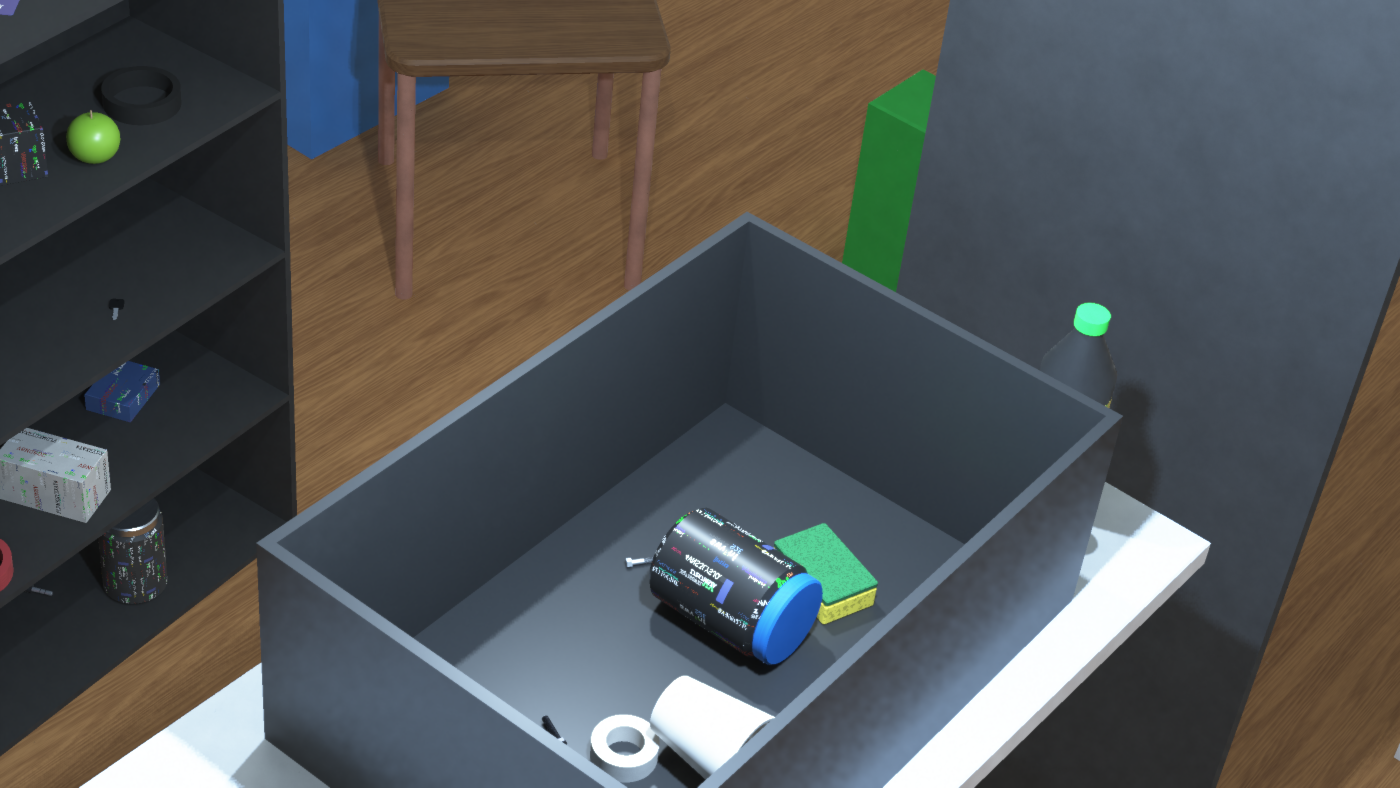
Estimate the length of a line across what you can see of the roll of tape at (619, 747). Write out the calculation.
Physical size ~ 5.3 cm
Endpoints: (591, 744), (657, 752)
Apparent size = sqrt((657 - 591)**2 + (752 - 744)**2) = 66 px
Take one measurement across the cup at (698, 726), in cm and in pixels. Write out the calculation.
Physical size ~ 6.0 cm
Endpoints: (676, 751), (727, 695)
Apparent size = sqrt((727 - 676)**2 + (751 - 695)**2) = 76 px
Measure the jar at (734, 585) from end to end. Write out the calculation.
Physical size ~ 14.6 cm
Endpoints: (662, 541), (807, 631)
Apparent size = sqrt((807 - 662)**2 + (631 - 541)**2) = 171 px
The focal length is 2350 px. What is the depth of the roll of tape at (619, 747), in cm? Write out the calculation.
Distance = focal length * physical size / apparent size = 2350 * 5.3 / 66 = 188.7 cm
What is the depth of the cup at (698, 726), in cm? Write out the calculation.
Distance = focal length * physical size / apparent size = 2350 * 6.0 / 76 = 185.5 cm
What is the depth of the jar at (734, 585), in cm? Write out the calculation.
Distance = focal length * physical size / apparent size = 2350 * 14.6 / 171 = 200.6 cm
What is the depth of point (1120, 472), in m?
2.529
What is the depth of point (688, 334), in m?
2.131
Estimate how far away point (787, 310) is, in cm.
214.4
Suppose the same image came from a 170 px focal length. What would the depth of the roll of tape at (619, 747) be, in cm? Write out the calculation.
Distance = focal length * physical size / apparent size = 170 * 5.3 / 66 = 13.7 cm
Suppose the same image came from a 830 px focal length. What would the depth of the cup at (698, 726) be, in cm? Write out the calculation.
Distance = focal length * physical size / apparent size = 830 * 6.0 / 76 = 65.5 cm
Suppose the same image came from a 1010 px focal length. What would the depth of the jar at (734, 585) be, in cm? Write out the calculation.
Distance = focal length * physical size / apparent size = 1010 * 14.6 / 171 = 86.2 cm
